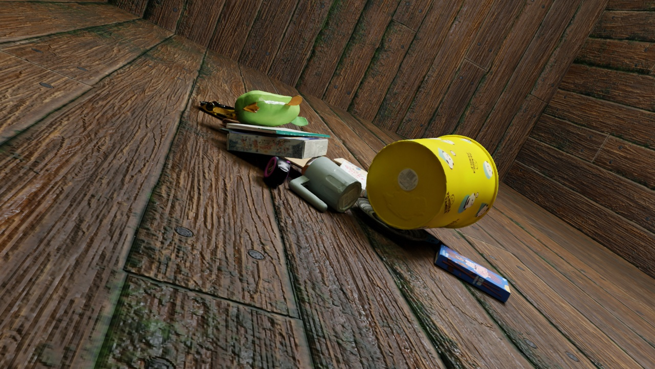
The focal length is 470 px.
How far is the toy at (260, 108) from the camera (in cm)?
119.3
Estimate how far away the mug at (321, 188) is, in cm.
99.3
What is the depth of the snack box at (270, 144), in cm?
109.2
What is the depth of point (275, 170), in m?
0.935
